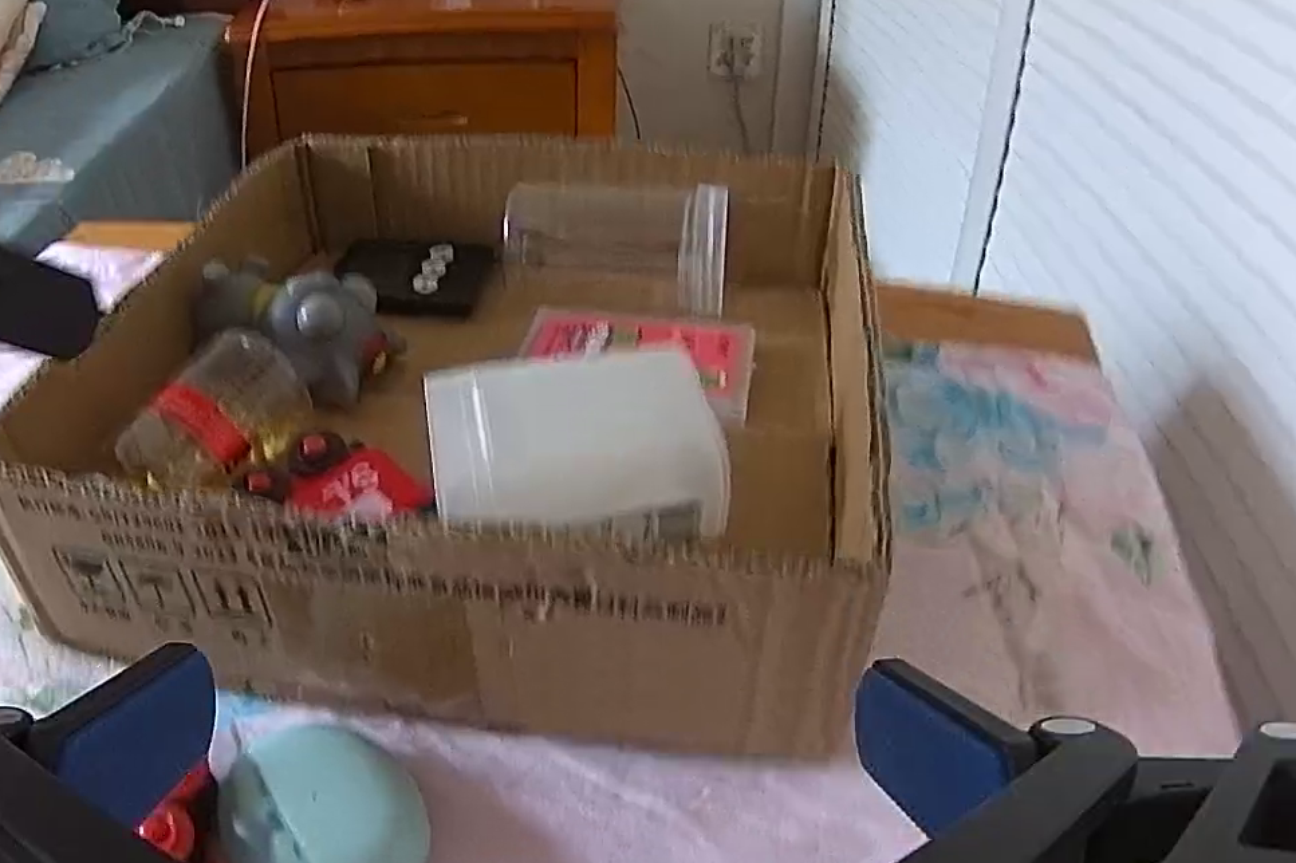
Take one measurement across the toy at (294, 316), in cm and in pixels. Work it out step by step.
Real span ~ 7.7 cm
Edge pixels: (204, 271), (386, 362)
Apparent span = sqrt((386 - 204)**2 + (362 - 271)**2) = 203 px
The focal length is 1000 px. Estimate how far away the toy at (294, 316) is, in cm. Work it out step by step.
Depth = focal length * real span / apparent span = 1000 * 7.7 / 203 = 37.9 cm
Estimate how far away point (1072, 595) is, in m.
0.297
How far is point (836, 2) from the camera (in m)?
1.334
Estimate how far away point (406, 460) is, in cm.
33.9
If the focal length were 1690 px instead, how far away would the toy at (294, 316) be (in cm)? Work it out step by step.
Depth = focal length * real span / apparent span = 1690 * 7.7 / 203 = 64.1 cm
